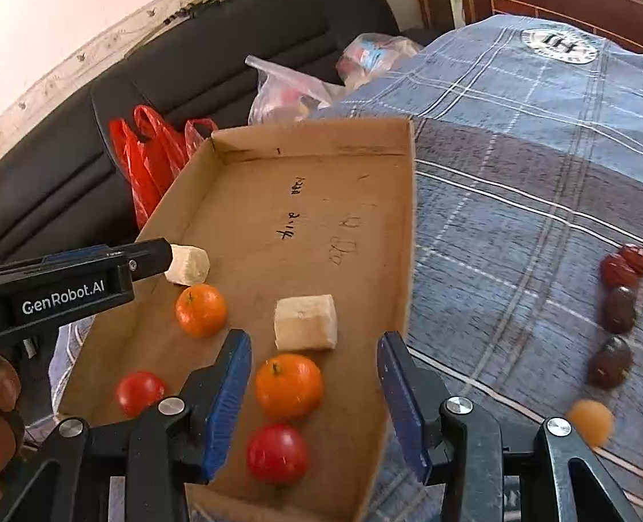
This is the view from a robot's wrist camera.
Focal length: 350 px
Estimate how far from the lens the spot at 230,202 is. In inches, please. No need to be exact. 12 inches
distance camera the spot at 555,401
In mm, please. 149 millimetres
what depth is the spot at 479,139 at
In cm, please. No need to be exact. 27 centimetres
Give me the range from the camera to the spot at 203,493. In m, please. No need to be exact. 0.14 metres
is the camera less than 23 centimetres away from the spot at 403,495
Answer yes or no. Yes
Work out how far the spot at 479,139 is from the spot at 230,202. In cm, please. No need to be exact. 23 centimetres
